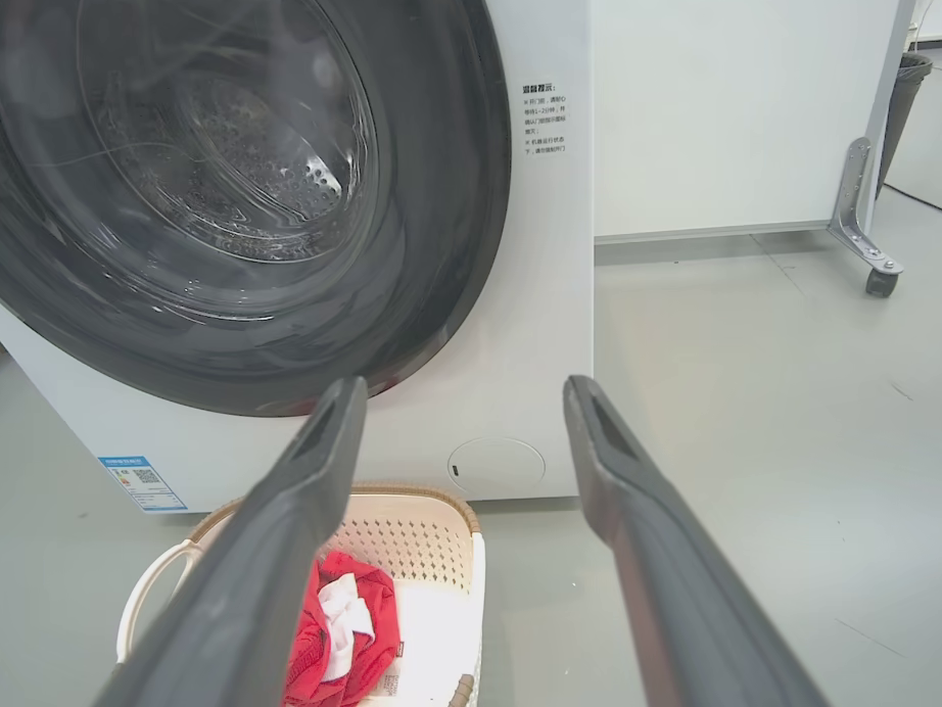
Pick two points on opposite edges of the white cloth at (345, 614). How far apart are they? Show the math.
Physical size ≈ 8.7 cm
Opposite edges: (343, 575), (348, 671)
Apparent size = √((348 - 343)² + (671 - 575)²) = 96 px
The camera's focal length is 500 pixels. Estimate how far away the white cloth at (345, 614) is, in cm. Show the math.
Depth = focal length · physical size / apparent size = 500 · 8.7 / 96 = 45.3 cm
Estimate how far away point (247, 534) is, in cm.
6.9
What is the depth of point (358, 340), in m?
0.434
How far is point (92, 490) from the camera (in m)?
0.790
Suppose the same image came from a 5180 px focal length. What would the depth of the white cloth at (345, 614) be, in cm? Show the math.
Depth = focal length · physical size / apparent size = 5180 · 8.7 / 96 = 469.4 cm
